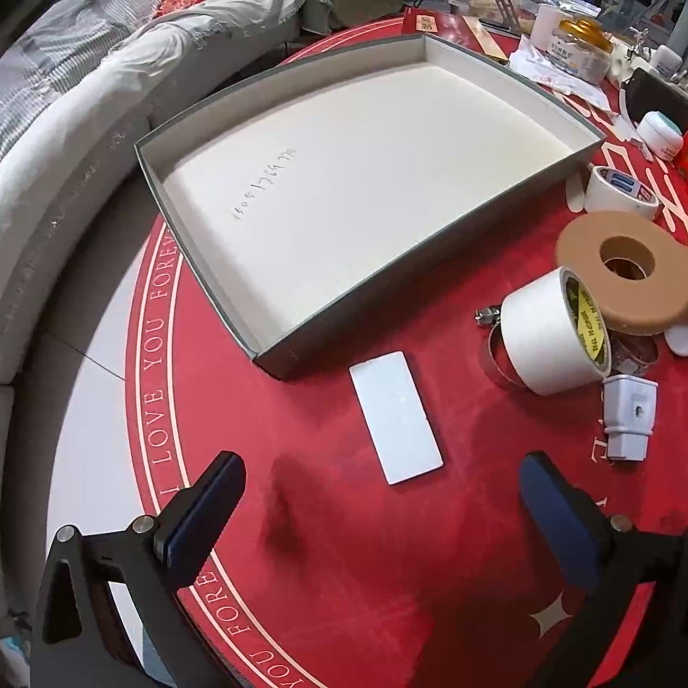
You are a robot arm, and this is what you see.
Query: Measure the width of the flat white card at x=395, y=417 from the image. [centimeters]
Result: around 2.4 centimeters
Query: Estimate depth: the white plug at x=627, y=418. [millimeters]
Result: around 122 millimeters
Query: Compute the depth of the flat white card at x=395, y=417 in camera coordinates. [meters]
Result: around 0.127 meters
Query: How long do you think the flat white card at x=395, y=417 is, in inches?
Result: around 2.0 inches
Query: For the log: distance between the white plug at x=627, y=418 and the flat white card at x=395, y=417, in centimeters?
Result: around 11.3 centimeters
